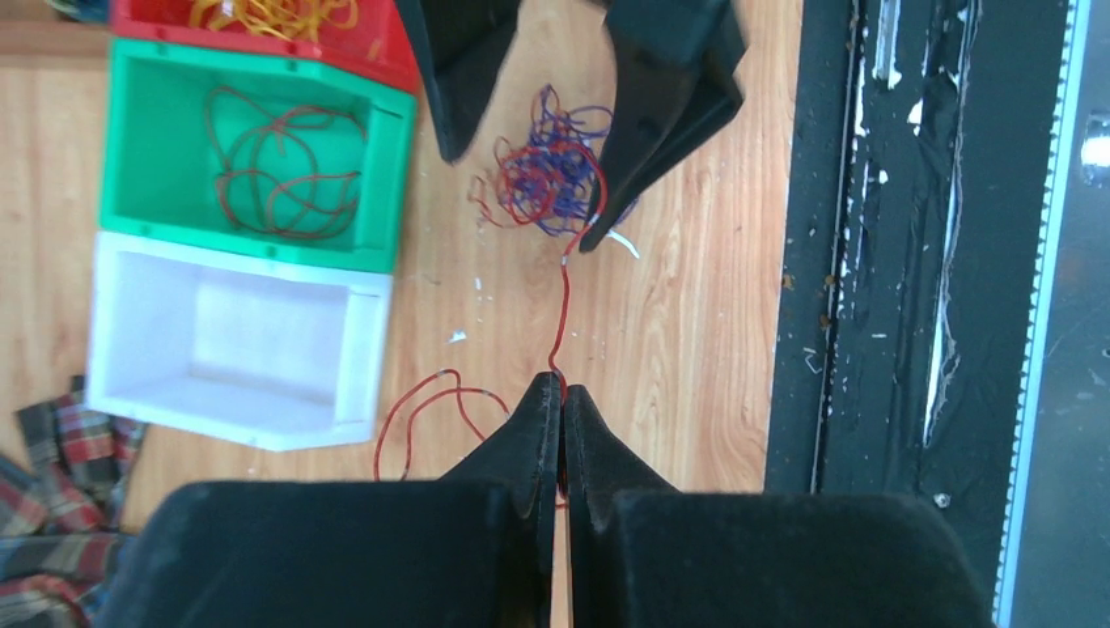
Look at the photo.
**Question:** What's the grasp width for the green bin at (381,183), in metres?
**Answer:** It's about 0.120m across.

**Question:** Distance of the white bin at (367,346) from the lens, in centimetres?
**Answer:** Around 39.0cm.

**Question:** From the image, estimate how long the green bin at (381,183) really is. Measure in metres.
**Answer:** About 0.186m.

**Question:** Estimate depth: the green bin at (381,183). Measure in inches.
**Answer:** The depth is 14.7in.

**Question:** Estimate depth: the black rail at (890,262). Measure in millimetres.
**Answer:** Looks like 373mm.

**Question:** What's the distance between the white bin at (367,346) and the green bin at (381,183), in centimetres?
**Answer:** Estimated: 11.1cm.

